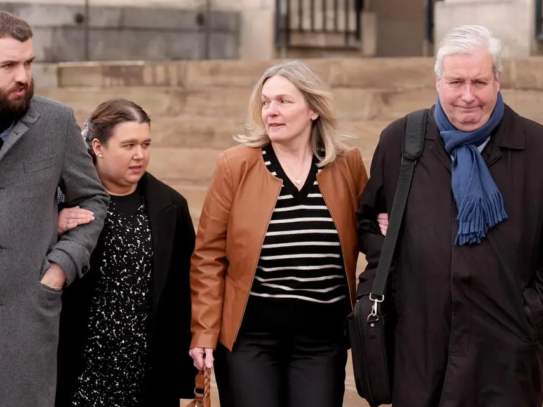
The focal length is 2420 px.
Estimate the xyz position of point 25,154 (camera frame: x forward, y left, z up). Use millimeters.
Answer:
(7656, 781, 155)

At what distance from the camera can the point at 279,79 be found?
849 centimetres

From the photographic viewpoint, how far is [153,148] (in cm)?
1745

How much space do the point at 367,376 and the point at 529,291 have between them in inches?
24.5

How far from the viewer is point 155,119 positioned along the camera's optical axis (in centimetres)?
1835

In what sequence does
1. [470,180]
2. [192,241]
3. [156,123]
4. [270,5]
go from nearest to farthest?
[470,180]
[192,241]
[156,123]
[270,5]

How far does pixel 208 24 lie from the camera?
2309cm

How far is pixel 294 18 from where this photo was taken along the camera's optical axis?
909 inches

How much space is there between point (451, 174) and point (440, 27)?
1281 cm

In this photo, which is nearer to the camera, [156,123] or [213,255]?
[213,255]

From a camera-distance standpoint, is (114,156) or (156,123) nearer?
(114,156)

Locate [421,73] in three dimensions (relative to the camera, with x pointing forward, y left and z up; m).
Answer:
(16.45, -1.02, 0.88)

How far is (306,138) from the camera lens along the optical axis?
8.59 m

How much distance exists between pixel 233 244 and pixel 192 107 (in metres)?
9.90

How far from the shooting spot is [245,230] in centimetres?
836

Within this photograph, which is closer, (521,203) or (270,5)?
(521,203)

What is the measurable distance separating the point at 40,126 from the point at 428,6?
1462 centimetres

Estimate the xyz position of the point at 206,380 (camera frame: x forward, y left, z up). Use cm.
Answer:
(846, 23, -62)

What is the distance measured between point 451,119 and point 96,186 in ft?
4.18

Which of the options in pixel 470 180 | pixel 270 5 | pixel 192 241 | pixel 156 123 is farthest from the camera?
pixel 270 5

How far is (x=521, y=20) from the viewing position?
761 inches

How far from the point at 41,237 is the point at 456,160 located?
1339mm

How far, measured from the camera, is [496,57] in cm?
751
